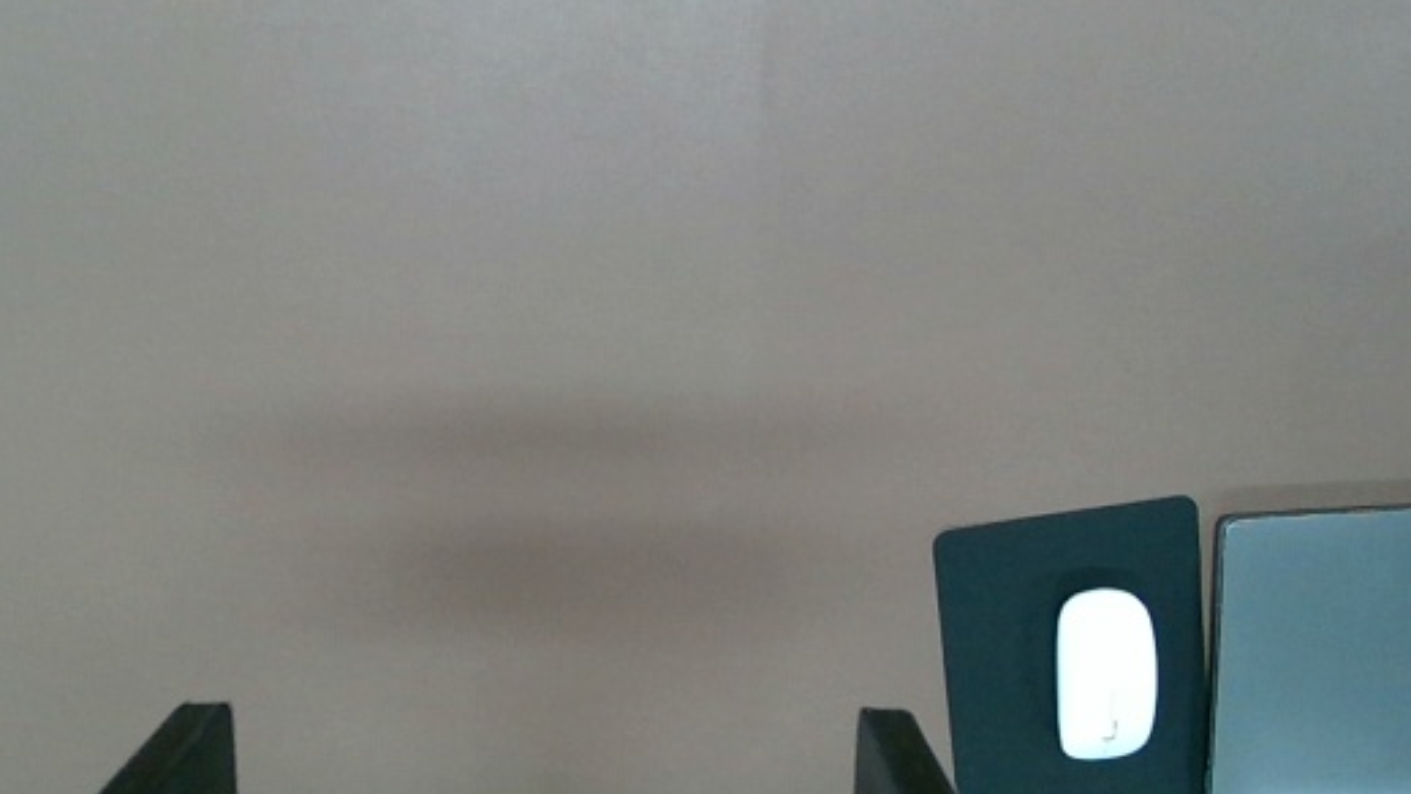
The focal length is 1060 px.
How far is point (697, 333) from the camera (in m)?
0.62
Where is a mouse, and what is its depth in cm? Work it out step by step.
Pixel: (1107, 675)
Edges: (1056, 674), (1156, 674)
Span in the image = 1156 − 1056 = 100 px
Actual span ≈ 6.1 cm
Distance = focal length × actual span / span in the image = 1060 × 6.1 / 100 = 64.7 cm
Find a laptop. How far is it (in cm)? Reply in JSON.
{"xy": [1357, 662], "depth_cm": 64.5}
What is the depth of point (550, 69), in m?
0.59
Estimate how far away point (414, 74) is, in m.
0.59
